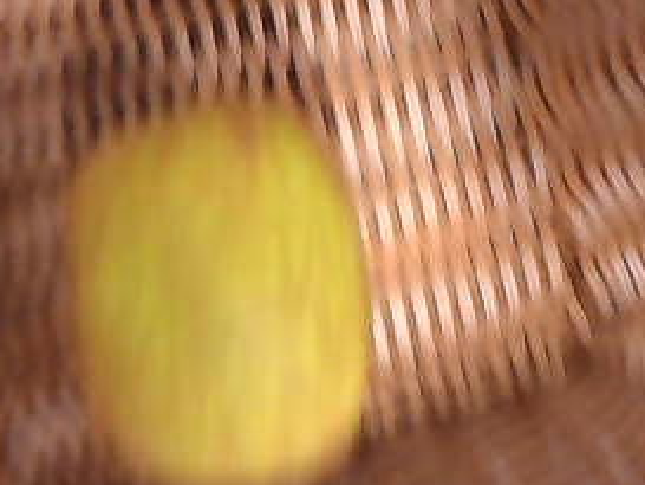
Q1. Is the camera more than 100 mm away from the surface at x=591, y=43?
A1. Yes

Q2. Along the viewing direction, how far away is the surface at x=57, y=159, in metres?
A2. 0.228

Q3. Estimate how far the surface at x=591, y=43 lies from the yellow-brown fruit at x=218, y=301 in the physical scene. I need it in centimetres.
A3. 9.1

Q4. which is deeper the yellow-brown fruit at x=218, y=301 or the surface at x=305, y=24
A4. surface at x=305, y=24

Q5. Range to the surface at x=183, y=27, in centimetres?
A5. 23.0

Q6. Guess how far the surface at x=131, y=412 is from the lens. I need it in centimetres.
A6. 18.8

